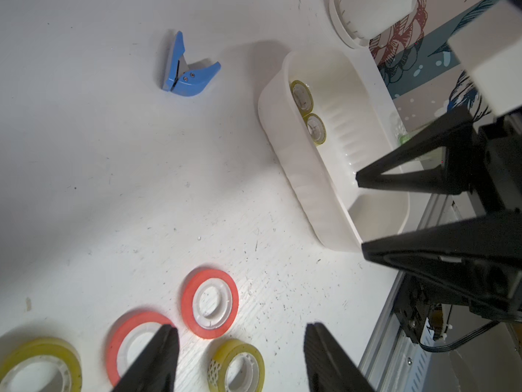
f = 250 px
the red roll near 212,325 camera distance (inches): 9
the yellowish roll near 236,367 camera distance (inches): 9
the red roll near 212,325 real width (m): 0.05
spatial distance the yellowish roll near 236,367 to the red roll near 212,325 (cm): 5
